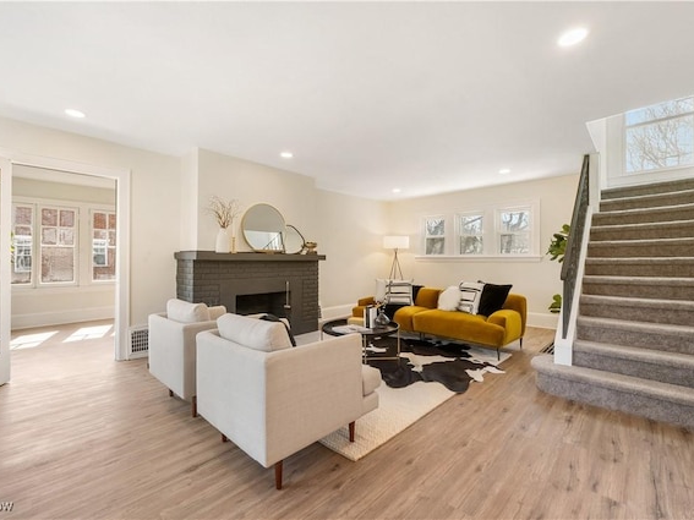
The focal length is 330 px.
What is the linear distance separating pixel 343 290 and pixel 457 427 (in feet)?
14.7

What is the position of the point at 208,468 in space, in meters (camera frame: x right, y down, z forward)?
(-0.80, 1.19, 1.89)

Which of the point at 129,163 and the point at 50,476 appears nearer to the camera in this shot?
the point at 50,476

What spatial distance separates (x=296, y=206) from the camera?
5277mm

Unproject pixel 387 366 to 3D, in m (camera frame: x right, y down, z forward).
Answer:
(0.43, 1.15, 3.62)

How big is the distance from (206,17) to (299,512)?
2645 millimetres

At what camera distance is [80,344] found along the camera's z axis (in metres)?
4.44

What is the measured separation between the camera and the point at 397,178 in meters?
5.49

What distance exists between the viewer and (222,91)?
2.68m

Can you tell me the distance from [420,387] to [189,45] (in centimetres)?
319

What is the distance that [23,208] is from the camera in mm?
5526

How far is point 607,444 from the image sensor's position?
2199 millimetres

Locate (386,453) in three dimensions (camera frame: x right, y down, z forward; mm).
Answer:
(236, 1184, 2050)

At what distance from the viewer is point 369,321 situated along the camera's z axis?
12.0ft

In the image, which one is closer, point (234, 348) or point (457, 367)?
point (234, 348)

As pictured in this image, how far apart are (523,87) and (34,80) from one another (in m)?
3.81

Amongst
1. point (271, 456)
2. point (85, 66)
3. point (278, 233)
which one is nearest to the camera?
point (271, 456)

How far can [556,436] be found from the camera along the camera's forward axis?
229 centimetres

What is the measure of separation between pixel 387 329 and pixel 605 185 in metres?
4.36

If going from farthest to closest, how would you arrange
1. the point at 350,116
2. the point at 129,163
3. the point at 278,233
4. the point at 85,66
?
the point at 278,233
the point at 129,163
the point at 350,116
the point at 85,66

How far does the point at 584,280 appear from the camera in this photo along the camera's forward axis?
3.66 metres

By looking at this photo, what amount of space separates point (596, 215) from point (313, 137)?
149 inches

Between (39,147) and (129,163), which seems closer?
(39,147)
